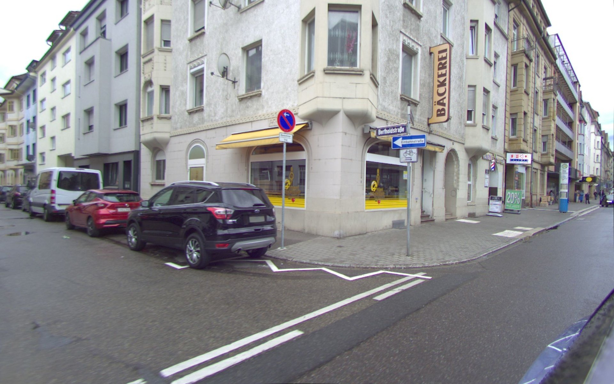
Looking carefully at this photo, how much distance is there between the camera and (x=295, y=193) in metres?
10.4

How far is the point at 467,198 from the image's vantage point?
16098 millimetres

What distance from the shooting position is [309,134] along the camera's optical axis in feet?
32.9

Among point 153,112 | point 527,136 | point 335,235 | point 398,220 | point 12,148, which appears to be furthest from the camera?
point 12,148

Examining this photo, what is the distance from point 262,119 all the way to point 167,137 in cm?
702

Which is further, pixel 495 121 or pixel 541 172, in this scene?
pixel 541 172

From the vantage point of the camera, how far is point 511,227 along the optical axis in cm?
1282

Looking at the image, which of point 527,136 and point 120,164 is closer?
point 120,164

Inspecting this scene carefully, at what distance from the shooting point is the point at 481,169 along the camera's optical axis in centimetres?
1742

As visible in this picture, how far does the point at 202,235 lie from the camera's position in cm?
619

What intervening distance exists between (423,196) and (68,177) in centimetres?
1544

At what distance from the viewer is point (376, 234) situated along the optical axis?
385 inches

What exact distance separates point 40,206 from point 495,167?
77.4 ft

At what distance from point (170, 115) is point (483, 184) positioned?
17.2 m

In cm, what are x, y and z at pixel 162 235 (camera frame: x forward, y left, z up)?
(707, 312, -100)

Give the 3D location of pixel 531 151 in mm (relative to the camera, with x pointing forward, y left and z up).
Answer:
(22126, -15897, 2493)

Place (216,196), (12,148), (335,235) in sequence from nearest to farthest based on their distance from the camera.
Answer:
(216,196) → (335,235) → (12,148)

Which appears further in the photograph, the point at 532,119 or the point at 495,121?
the point at 532,119

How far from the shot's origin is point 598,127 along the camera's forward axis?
7179 centimetres

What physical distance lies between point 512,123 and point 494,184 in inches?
183

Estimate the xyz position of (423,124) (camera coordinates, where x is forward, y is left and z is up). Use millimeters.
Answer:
(12553, -4787, 2419)

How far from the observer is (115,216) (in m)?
9.92

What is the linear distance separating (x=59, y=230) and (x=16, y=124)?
46.7 m
